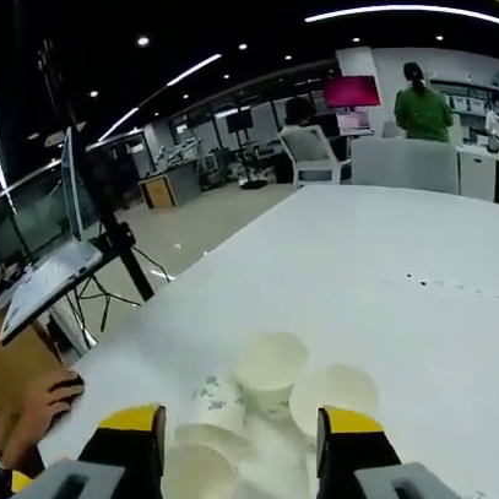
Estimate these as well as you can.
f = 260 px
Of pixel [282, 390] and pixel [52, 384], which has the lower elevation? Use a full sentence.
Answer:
The one that's lower is pixel [52, 384].
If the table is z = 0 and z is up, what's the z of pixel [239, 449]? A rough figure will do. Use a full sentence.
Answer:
Measured up from the table, pixel [239, 449] is at 0 inches.
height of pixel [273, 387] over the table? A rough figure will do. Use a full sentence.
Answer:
Measured up from the table, pixel [273, 387] is at 3 inches.
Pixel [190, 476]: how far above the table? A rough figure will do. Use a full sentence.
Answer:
Pixel [190, 476] is 3 inches above the table.
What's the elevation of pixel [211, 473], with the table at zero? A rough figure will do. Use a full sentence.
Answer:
Pixel [211, 473] is 3 inches above the table.
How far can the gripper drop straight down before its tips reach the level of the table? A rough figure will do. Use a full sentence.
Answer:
The tool tip's height over the table is 6 inches.
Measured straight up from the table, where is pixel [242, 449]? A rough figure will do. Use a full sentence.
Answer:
Relative to the table, the height of pixel [242, 449] is 0 inches.
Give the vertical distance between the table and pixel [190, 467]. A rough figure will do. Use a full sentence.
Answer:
Pixel [190, 467] is 3 inches above the table.
